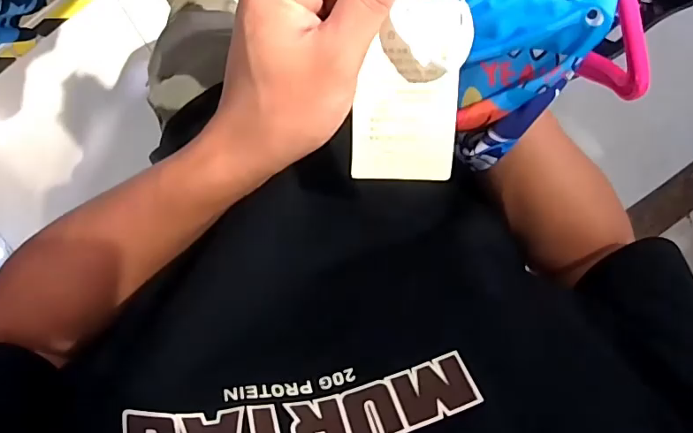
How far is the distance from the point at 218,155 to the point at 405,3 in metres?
0.11

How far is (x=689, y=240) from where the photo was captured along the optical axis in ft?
6.80

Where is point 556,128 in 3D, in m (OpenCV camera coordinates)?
(0.151, -0.058, 0.362)

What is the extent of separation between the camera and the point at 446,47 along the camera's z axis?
0.768 feet

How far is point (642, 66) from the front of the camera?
47.0 centimetres

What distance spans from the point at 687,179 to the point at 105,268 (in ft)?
7.19

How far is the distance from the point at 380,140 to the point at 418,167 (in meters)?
0.02

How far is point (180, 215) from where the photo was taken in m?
0.26

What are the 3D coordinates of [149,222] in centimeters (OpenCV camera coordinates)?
(-9.9, 0.5, 26.2)

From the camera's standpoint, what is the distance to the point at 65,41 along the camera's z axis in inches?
53.92

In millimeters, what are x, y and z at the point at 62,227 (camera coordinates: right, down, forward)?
(-163, 11, 283)

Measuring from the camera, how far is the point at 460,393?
0.21m

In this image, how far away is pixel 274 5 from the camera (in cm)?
21.3

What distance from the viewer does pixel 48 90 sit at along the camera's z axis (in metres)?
1.44

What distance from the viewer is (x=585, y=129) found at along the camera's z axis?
1900 millimetres
